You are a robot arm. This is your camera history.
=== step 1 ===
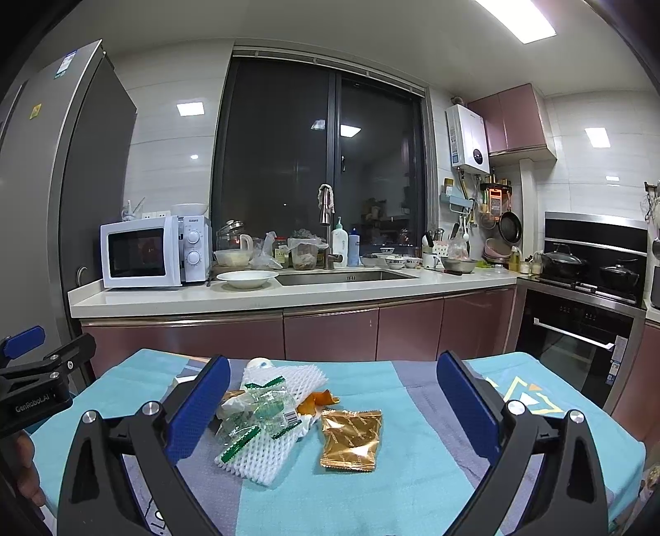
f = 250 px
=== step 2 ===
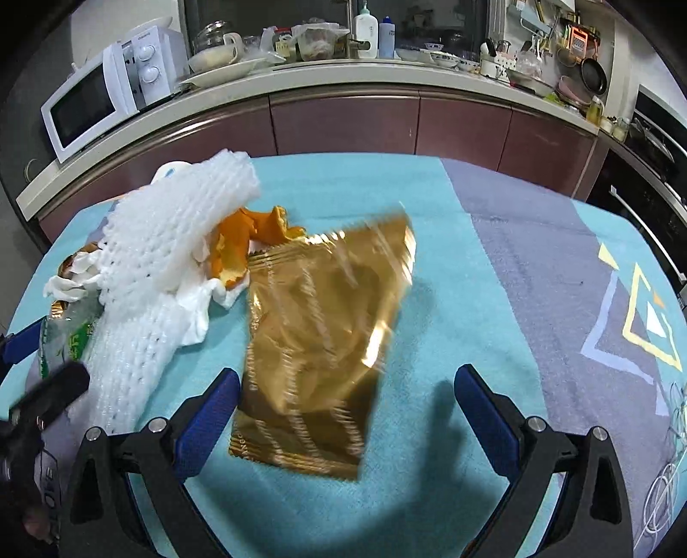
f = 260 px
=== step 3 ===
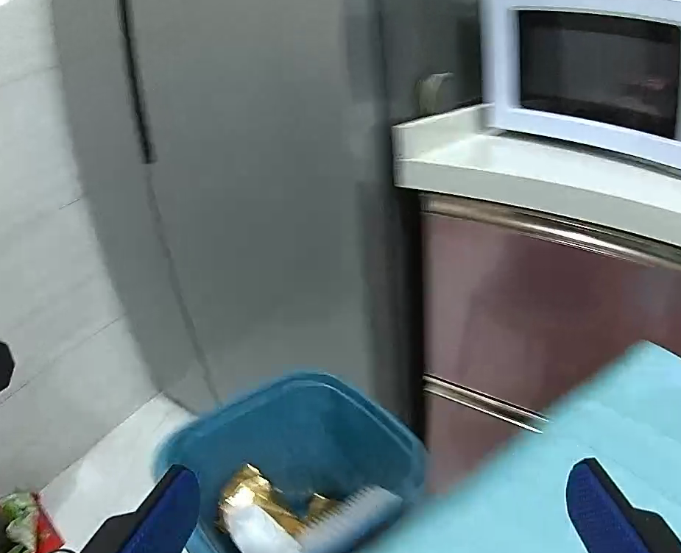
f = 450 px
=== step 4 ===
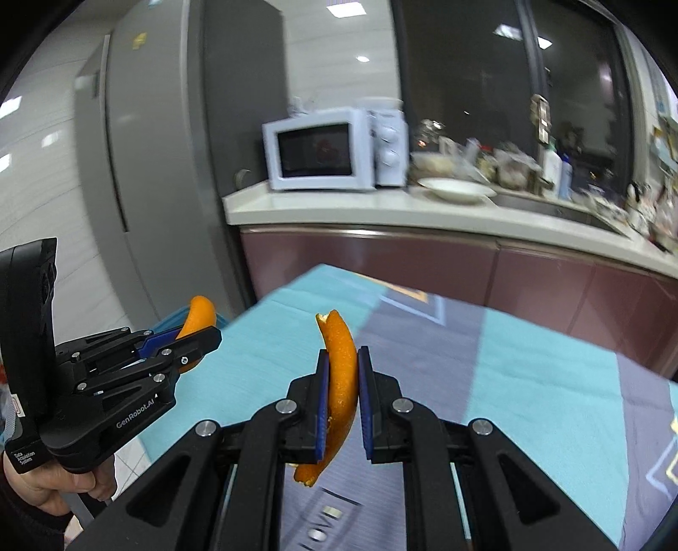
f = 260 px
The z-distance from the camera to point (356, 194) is 73.1 centimeters.
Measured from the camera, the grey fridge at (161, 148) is 53.0 centimeters away.
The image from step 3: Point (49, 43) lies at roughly 91.8 centimeters from the camera.
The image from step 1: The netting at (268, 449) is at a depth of 24.1 centimeters.
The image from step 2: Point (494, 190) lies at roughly 20.5 centimeters from the camera.
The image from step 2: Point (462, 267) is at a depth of 15.7 centimeters.
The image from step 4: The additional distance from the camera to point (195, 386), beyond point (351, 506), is 11.6 centimeters.
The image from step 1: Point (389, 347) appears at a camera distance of 93.5 centimeters.
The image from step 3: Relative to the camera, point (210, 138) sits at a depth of 67.6 centimeters.
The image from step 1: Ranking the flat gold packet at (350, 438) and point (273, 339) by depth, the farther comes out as point (273, 339).
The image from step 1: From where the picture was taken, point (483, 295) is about 115.0 centimeters away.
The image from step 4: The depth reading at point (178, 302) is 86.7 centimeters.
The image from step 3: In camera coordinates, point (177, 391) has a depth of 132.3 centimeters.
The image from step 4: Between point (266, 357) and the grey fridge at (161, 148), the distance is 68.3 centimeters.
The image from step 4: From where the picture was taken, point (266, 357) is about 32.8 centimeters away.
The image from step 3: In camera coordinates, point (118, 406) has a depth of 134.2 centimeters.
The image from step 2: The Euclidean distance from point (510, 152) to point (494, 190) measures 70.9 centimeters.
